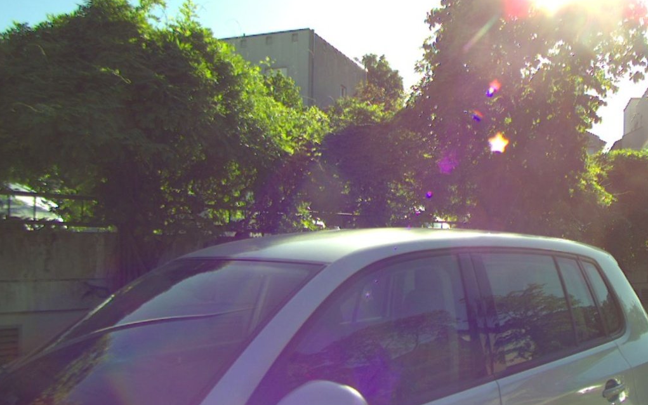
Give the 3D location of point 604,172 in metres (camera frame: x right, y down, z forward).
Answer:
(7.74, -0.80, 16.87)

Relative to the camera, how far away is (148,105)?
8.06m

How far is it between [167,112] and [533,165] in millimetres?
7099

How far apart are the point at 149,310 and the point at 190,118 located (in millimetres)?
5872

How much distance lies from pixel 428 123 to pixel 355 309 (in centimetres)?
1019

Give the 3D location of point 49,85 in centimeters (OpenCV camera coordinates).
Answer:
(-297, -121, 731)

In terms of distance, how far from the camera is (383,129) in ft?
38.6

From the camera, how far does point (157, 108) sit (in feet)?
26.2

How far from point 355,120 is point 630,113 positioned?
58.2 metres

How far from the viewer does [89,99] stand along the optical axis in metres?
7.55

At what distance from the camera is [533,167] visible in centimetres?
1206

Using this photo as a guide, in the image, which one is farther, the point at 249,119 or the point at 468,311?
the point at 249,119

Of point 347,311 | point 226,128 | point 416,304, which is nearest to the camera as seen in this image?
point 347,311

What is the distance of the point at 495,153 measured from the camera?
44.3ft

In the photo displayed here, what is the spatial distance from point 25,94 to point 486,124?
851cm

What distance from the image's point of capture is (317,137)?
10.9 meters

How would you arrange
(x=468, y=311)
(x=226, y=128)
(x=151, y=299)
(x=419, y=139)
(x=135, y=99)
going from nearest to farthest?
(x=151, y=299), (x=468, y=311), (x=135, y=99), (x=226, y=128), (x=419, y=139)

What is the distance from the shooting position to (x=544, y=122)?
1237 centimetres

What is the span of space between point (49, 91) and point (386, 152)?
220 inches

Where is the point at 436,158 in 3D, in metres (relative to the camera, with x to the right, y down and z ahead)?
(2.40, -0.89, 13.30)

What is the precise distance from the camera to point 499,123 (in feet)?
39.5

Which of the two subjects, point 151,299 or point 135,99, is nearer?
point 151,299

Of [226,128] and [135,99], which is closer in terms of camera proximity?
[135,99]
